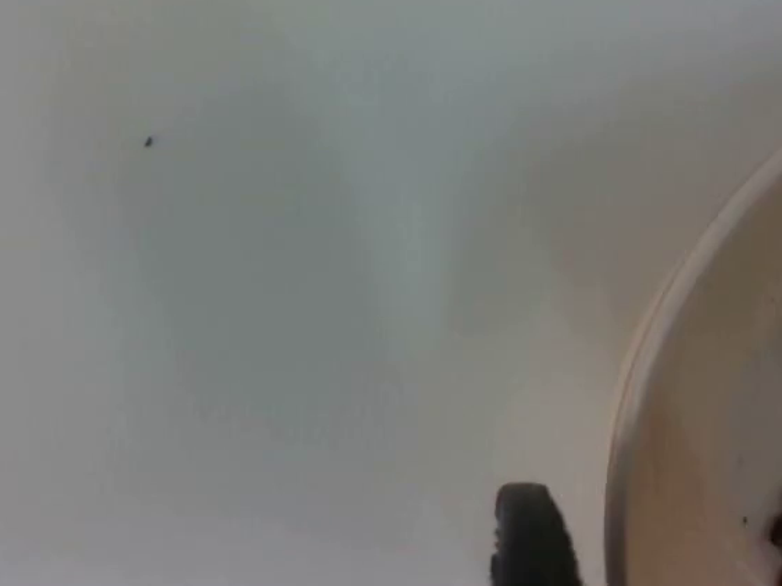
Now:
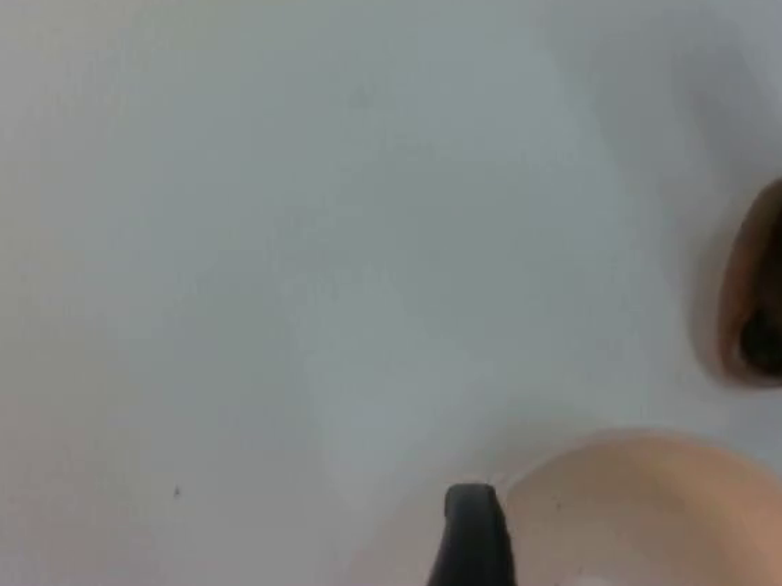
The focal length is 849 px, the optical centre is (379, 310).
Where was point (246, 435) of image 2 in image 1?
[260, 45]
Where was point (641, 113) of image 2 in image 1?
out of view
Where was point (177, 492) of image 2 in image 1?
[148, 145]
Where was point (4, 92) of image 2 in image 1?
out of view
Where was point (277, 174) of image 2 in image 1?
out of view
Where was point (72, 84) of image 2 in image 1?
out of view
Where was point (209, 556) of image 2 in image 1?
[209, 250]
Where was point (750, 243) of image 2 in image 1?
out of view
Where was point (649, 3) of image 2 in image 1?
out of view
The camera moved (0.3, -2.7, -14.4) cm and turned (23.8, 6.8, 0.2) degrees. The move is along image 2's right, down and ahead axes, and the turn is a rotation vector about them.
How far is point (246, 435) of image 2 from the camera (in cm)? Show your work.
Same point in image 1: (260, 45)
Lens distortion: small
With the camera's turn undone = (260, 45) rotated by (-23.8, -6.8, -0.2) degrees = (160, 405)
Parallax in x = 160 - 246 = -86 px
Pixels from centre = 160 - 379 = -219 px
Depth = (focal length * move right - pixels from centre * move ahead) / parallax = (849 * 0.3 - (-219) * (-14.4)) / (-86) = (254.7 - 3153.6) / (-86) = -2898.9 / (-86) = 33.7 cm
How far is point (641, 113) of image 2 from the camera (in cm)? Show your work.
Same point in image 1: out of view, so can't triangulate
Estimated depth ≈ 41.1 cm
